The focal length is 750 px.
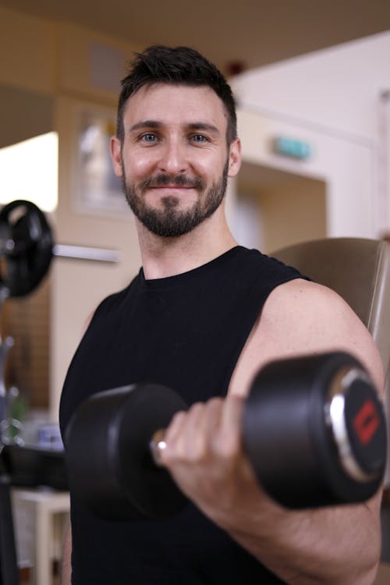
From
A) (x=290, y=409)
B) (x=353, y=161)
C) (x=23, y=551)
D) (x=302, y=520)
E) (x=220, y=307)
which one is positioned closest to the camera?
(x=290, y=409)

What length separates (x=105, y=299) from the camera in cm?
140

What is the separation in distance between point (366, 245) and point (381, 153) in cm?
468

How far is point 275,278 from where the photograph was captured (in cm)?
106

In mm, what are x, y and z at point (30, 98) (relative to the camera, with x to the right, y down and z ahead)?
(-758, -891, 3469)

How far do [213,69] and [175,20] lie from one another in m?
2.34

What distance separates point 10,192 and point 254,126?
186cm

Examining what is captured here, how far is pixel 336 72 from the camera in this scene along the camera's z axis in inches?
212

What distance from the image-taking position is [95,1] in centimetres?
326

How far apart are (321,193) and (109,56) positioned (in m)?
2.09

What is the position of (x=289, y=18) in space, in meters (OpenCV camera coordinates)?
(0.42, -1.23, 3.38)

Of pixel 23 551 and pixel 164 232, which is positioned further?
pixel 23 551

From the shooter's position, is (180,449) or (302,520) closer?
(180,449)

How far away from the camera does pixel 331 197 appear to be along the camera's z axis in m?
5.24

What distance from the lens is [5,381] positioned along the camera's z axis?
10.9ft

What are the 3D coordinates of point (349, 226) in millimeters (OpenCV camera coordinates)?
(1094, -468, 5363)

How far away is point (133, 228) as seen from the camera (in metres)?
3.80

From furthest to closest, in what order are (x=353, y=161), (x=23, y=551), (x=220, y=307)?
(x=353, y=161)
(x=23, y=551)
(x=220, y=307)

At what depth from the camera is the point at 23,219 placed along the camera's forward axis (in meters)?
2.51

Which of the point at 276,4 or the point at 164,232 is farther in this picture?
the point at 276,4

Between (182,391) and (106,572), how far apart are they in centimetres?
29

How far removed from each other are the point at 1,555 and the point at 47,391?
1.43 meters

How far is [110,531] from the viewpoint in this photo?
3.59 ft
